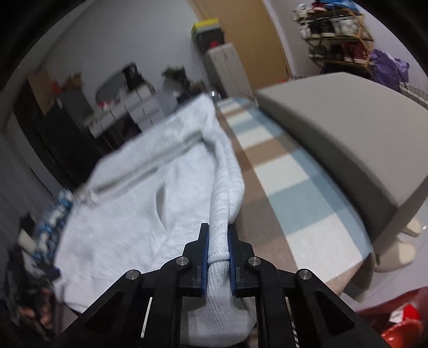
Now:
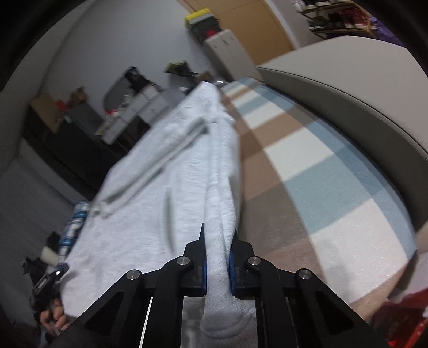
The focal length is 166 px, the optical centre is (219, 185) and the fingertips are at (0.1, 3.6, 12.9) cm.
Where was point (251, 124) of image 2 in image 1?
[243, 144]
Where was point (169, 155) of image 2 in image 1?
[165, 157]
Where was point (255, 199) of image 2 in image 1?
[244, 206]
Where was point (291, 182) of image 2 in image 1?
[273, 196]
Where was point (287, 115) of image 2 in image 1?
[275, 140]
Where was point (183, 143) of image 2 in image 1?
[179, 148]
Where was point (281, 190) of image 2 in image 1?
[265, 201]
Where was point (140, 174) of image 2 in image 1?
[133, 169]
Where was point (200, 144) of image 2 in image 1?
[196, 151]
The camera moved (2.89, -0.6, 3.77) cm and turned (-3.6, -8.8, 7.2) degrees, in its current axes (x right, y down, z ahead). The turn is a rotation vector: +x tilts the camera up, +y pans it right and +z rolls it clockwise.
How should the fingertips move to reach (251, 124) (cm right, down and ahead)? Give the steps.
Same point in image 1: (243, 144)
Lens distortion: too large to triangulate
Depth by eye ~ 26.3 cm
Right of the camera ~ 5.5 cm
Down from the camera ~ -10.4 cm
From the fingertips = (right, down, depth) - fingertips = (5.5, -10.4, 26.3) - (0.1, 3.6, 12.9) = (5.4, -14.0, 13.4) cm
If I closed now, would that point be between the fingertips? no
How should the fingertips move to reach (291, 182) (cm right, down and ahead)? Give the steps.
Same point in image 1: (273, 196)
Lens distortion: too large to triangulate
Depth by eye ~ 15.5 cm
Right of the camera ~ 7.2 cm
Down from the camera ~ -0.3 cm
From the fingertips = (right, down, depth) - fingertips = (7.2, -0.3, 15.5) - (0.1, 3.6, 12.9) = (7.1, -3.9, 2.6) cm
If I closed now, would that point be between the fingertips? no
